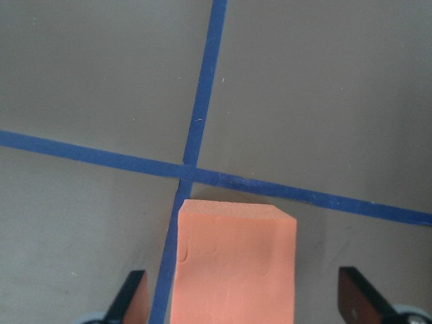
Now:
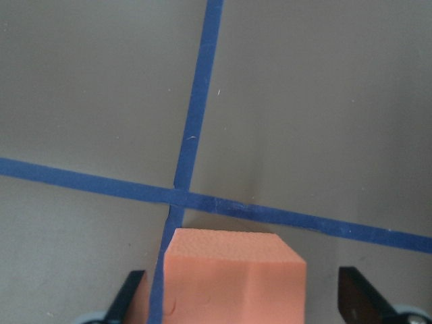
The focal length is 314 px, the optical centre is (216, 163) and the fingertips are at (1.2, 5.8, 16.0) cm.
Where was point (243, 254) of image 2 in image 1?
[244, 214]
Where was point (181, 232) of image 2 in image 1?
[189, 201]
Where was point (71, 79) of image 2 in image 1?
[92, 68]
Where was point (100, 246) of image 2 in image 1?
[119, 214]
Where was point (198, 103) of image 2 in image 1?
[205, 90]
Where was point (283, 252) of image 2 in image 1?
[278, 214]
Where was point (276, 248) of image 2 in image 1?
[272, 211]
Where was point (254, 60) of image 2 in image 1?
[255, 52]
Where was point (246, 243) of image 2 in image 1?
[246, 209]
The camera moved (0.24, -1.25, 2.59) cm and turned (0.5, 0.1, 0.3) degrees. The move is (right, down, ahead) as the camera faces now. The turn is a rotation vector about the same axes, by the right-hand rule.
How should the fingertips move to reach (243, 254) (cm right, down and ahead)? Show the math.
In image 1: (244, 214)
Lens distortion: small
With the camera's turn undone = (244, 214) rotated by (-0.5, -0.1, -0.3) degrees = (244, 217)
Parallax in y = 217 - 254 = -37 px
Pixels from centre = 217 - 163 = 54 px
Depth = (focal length * move down - pixels from centre * move ahead) / parallax = (314 * (-1.25) - 54 * 2.59) / (-37) = (-392.5 - 139.86) / (-37) = -532.36 / (-37) = 14.4 cm
Right of the camera = (x - centre x) * depth / focal length = (243 - 216) * 14.4 / 314 = 1.2 cm
Down from the camera = (y - centre y) * depth / focal length = (254 - 163) * 14.4 / 314 = 4.2 cm
Offset = (right, down, depth) - fingertips = (1.2, 4.2, 14.4) - (1.2, 5.8, 16.0) = (0.0, -1.6, -1.6) cm
Would closing now pinch that exact spot? maybe
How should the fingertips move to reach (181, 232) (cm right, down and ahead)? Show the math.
In image 1: (189, 201)
Lens distortion: small
With the camera's turn undone = (189, 201) rotated by (-0.5, -0.1, -0.3) degrees = (189, 204)
Parallax in y = 204 - 232 = -28 px
Pixels from centre = 204 - 163 = 41 px
Depth = (focal length * move down - pixels from centre * move ahead) / parallax = (314 * (-1.25) - 41 * 2.59) / (-28) = (-392.5 - 106.19) / (-28) = -498.69 / (-28) = 17.8 cm
Right of the camera = (x - centre x) * depth / focal length = (181 - 216) * 17.8 / 314 = -2.0 cm
Down from the camera = (y - centre y) * depth / focal length = (232 - 163) * 17.8 / 314 = 3.9 cm
Offset = (right, down, depth) - fingertips = (-2.0, 3.9, 17.8) - (1.2, 5.8, 16.0) = (-3.2, -1.9, 1.8) cm
Would closing now pinch that exact spot? no
